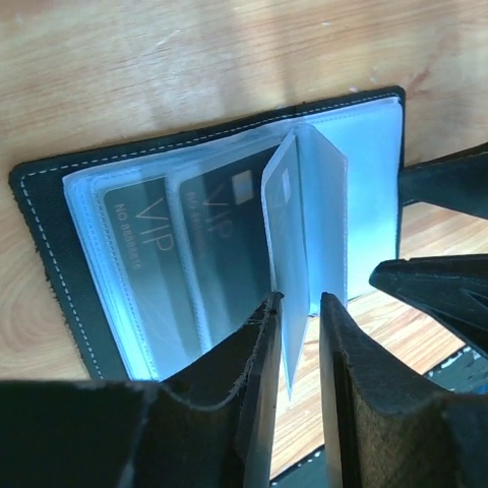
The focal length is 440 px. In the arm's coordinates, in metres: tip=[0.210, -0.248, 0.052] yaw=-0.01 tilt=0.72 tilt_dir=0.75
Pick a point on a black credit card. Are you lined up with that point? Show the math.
Black credit card: pixel (219, 195)
Going straight down, the gripper lands at: (245, 254)
Offset right in the picture ≈ -0.010 m
Offset up in the picture ≈ 0.027 m
Picture right, in the arm's axes = (cos(yaw), sin(yaw)) = (cos(-0.01), sin(-0.01)) = (1.000, -0.010)
Picture up, in the arm's axes = (-sin(yaw), cos(yaw)) = (0.010, 1.000)
Move = offset right × picture right + offset up × picture up = -0.010 × (1.000, -0.010) + 0.027 × (0.010, 1.000) = (-0.010, 0.027) m
Target = tip + move = (0.210, -0.248) + (-0.010, 0.027) = (0.200, -0.221) m
Distance to move = √((-0.010)² + 0.027²) = 0.029 m
Lined up (within 0.02 m)? 0.029 ≥ 0.02, so no
